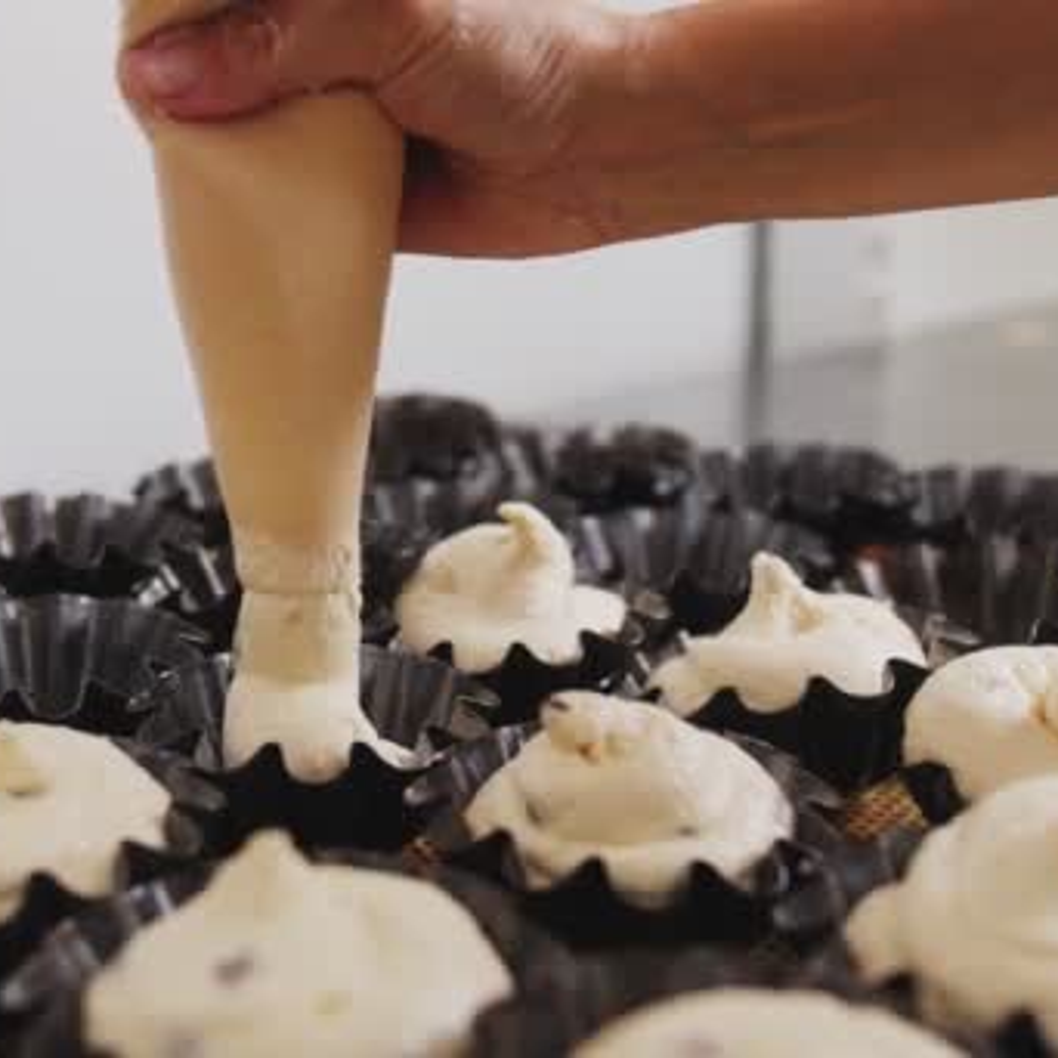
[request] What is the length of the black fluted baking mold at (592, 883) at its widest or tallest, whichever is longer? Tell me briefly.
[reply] My estimate is 7.2 cm.
